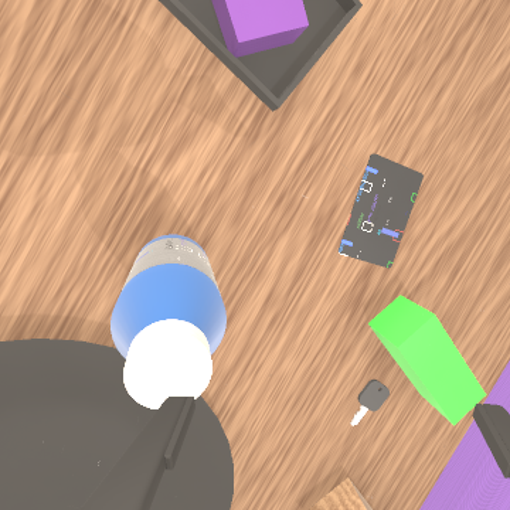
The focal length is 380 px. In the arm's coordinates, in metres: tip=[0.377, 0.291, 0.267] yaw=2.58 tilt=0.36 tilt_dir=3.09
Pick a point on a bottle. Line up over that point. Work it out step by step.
Bottle: pixel (169, 302)
Going straight down, the gripper lands at: (239, 262)
Gap right in the image ~ -0.047 m
Gap up in the image ~ 0.015 m, ignoring height (the point only appears below the landing spot because of the viewpoint)
Image right, in the arm's axes = (cos(yaw), sin(yaw)) = (cos(2.58), sin(2.58)) = (-0.846, 0.533)
Image up, in the arm's axes = (-sin(yaw), cos(yaw)) = (-0.533, -0.846)
Move = gap right * image right + gap up * image up = -0.047 * (-0.846, 0.533) + 0.015 * (-0.533, -0.846) = (0.032, -0.038) m
New position = tip + move = (0.377, 0.291) + (0.032, -0.038) = (0.409, 0.253) m
Distance to move = sqrt(0.032**2 + (-0.038)**2) = 0.050 m
Lined up to begin with (within 0.02 m)? 0.050 >= 0.02, so no
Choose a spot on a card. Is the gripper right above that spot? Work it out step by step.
Card: pixel (380, 211)
Going straight down, the gripper lands at: (239, 262)
Gap right in the image ~ 0.118 m
Gap up in the image ~ 0.040 m
Image right, in the arm's axes = (cos(yaw), sin(yaw)) = (cos(2.58), sin(2.58)) = (-0.846, 0.533)
Image up, in the arm's axes = (-sin(yaw), cos(yaw)) = (-0.533, -0.846)
Move = gap right * image right + gap up * image up = 0.118 * (-0.846, 0.533) + 0.040 * (-0.533, -0.846) = (-0.121, 0.029) m
New position = tip + move = (0.377, 0.291) + (-0.121, 0.029) = (0.256, 0.320) m
Distance to move = sqrt((-0.121)**2 + 0.029**2) = 0.124 m
Lined up (within 0.02 m)? 0.124 >= 0.02, so no
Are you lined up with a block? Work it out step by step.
Block: pixel (428, 357)
Going straight down, the gripper lands at: (239, 262)
Gap right in the image ~ 0.144 m
Gap up in the image ~ -0.073 m
Image right, in the arm's axes = (cos(yaw), sin(yaw)) = (cos(2.58), sin(2.58)) = (-0.846, 0.533)
Image up, in the arm's axes = (-sin(yaw), cos(yaw)) = (-0.533, -0.846)
Move = gap right * image right + gap up * image up = 0.144 * (-0.846, 0.533) + (-0.073) * (-0.533, -0.846) = (-0.083, 0.139) m
New position = tip + move = (0.377, 0.291) + (-0.083, 0.139) = (0.294, 0.430) m
Distance to move = sqrt((-0.083)**2 + 0.139**2) = 0.162 m
Lined up (within 0.02 m)? 0.162 >= 0.02, so no
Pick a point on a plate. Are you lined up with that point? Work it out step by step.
Plate: pixel (19, 432)
Going straight down, the gripper lands at: (239, 262)
Gap right in the image ~ -0.153 m
Gap up in the image ~ -0.112 m
Image right, in the arm's axes = (cos(yaw), sin(yaw)) = (cos(2.58), sin(2.58)) = (-0.846, 0.533)
Image up, in the arm's axes = (-sin(yaw), cos(yaw)) = (-0.533, -0.846)
Move = gap right * image right + gap up * image up = -0.153 * (-0.846, 0.533) + (-0.112) * (-0.533, -0.846) = (0.189, 0.013) m
New position = tip + move = (0.377, 0.291) + (0.189, 0.013) = (0.566, 0.304) m
Distance to move = sqrt(0.189**2 + 0.013**2) = 0.189 m
Lined up (within 0.02 m)? 0.189 >= 0.02, so no
